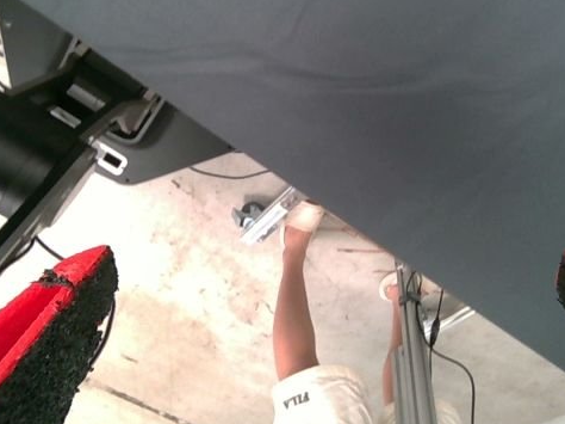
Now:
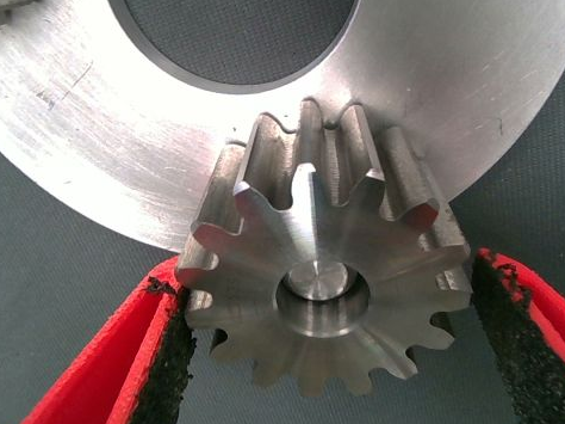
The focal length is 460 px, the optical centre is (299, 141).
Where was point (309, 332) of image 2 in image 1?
out of view
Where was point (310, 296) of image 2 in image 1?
out of view
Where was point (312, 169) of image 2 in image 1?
out of view
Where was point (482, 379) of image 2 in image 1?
out of view
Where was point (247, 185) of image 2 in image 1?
out of view
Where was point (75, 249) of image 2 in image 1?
out of view
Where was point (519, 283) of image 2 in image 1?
on the gripper
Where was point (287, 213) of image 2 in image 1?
out of view
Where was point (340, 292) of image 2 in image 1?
out of view
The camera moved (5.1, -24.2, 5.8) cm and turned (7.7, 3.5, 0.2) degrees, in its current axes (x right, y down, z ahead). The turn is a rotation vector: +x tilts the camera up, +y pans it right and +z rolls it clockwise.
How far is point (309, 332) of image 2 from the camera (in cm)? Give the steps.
Same point in image 1: out of view, so can't triangulate
Depth ≈ 8.1 cm
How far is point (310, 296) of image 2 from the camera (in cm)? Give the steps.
Same point in image 1: out of view, so can't triangulate
Depth ≈ 8.4 cm
